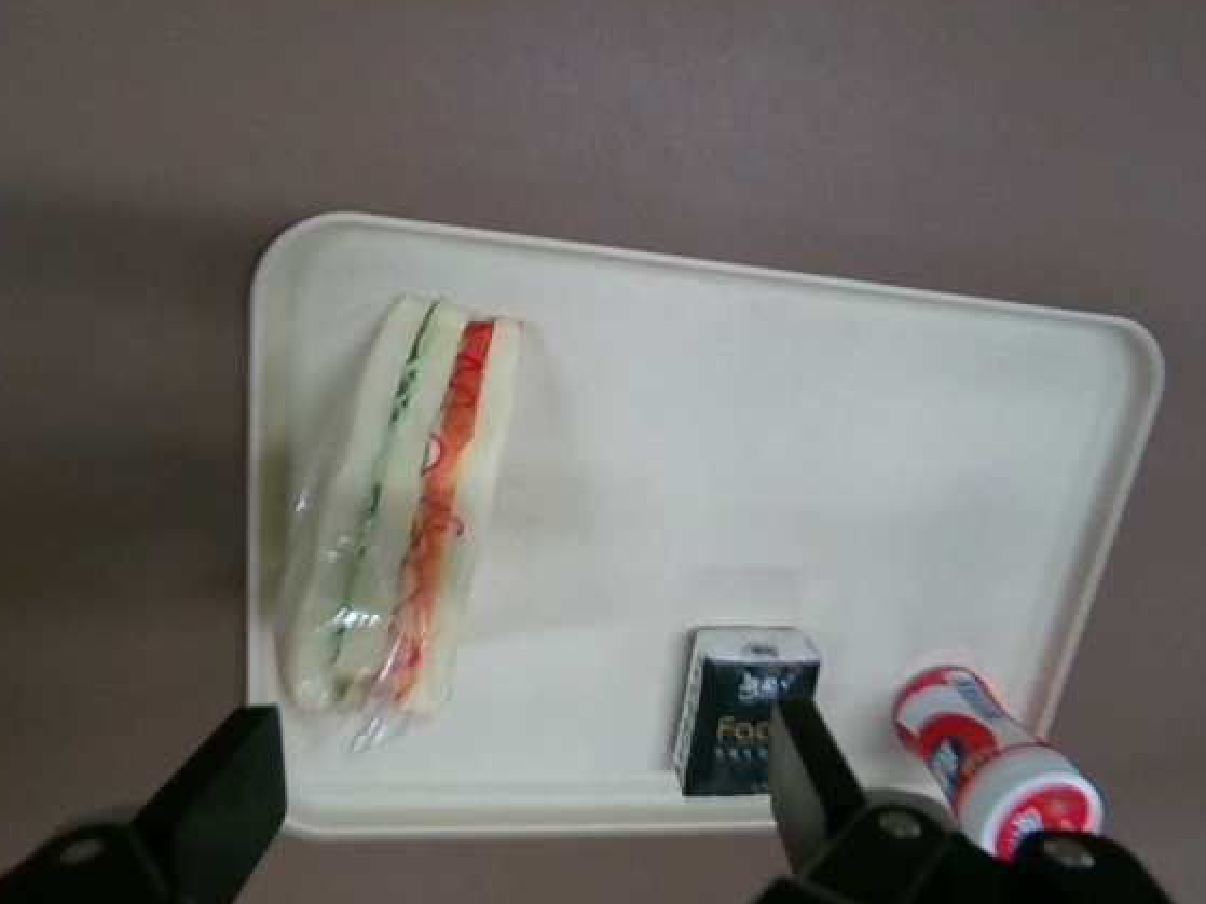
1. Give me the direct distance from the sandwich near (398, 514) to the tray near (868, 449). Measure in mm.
201
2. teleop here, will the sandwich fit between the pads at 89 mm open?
yes
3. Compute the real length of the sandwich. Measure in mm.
161
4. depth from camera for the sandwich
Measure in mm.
303
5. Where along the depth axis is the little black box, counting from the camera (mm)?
369
